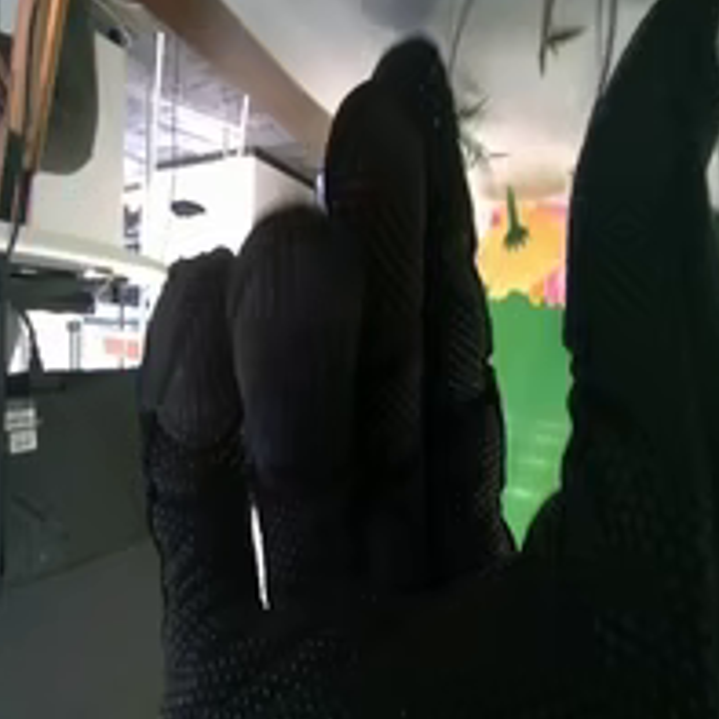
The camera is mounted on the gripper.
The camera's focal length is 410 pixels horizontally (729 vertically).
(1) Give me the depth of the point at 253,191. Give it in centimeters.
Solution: Approx. 298.9 centimeters
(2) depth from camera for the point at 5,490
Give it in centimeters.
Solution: Approx. 52.1 centimeters
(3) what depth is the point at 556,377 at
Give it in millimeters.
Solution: Approx. 1235 millimeters
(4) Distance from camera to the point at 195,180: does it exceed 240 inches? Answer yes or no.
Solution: No
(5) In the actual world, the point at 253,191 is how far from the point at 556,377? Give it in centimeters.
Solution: Approx. 233.0 centimeters
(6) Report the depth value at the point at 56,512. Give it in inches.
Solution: Approx. 22.0 inches
